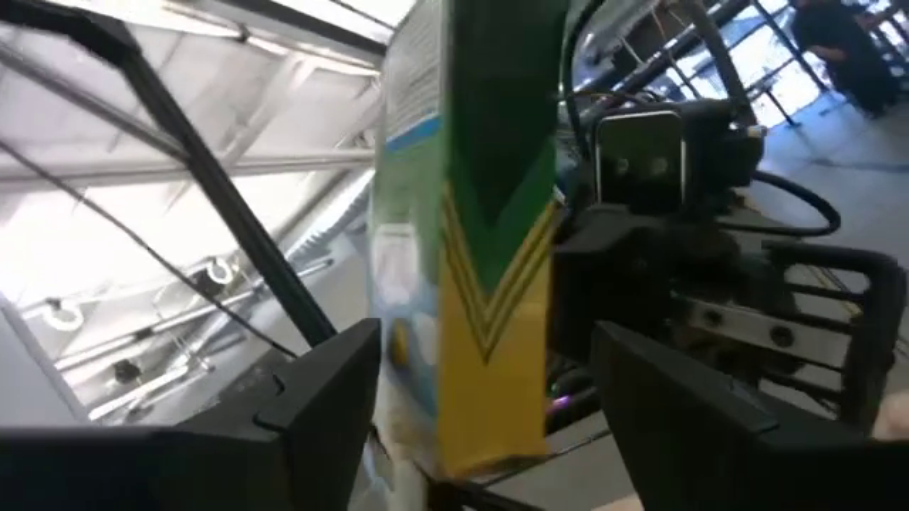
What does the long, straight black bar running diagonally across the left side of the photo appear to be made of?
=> The long black bar appears to be made of metal.
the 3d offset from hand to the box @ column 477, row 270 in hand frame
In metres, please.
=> 0.005 meters to the left, 0.021 meters up and 0.009 meters back in the gripper frame.
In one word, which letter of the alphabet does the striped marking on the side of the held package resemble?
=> V
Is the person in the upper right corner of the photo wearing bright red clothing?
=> No, the person in the upper right corner is wearing dark clothing.
